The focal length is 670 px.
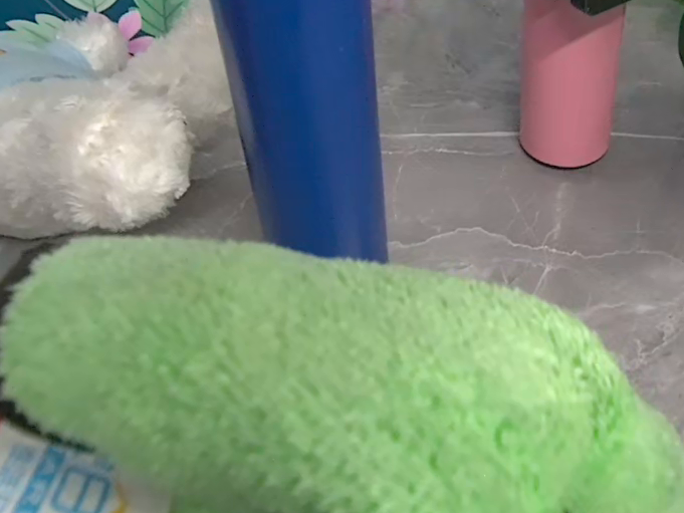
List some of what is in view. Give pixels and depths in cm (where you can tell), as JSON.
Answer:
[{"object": "fluffy green cloth", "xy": [356, 418]}, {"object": "pink thermos", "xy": [572, 84], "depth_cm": 39.1}]

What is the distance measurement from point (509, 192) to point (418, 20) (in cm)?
22.7

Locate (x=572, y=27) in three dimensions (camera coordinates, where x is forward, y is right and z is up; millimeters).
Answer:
(365, 134, 125)

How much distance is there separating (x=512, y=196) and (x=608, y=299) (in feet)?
0.316

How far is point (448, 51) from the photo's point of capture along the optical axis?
55.5 cm

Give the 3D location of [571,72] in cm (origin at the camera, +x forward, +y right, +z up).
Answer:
(38.6, 14.0, 10.5)

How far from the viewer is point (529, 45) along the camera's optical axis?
1.297ft

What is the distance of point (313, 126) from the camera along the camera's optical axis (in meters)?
0.295

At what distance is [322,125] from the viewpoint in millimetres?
296

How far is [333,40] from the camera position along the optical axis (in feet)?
0.879

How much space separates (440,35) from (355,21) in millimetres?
331

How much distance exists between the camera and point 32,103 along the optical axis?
363 mm

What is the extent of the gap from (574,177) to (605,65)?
82 mm

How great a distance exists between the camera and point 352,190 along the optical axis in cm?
32.5

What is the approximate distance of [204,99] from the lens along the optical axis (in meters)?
0.426
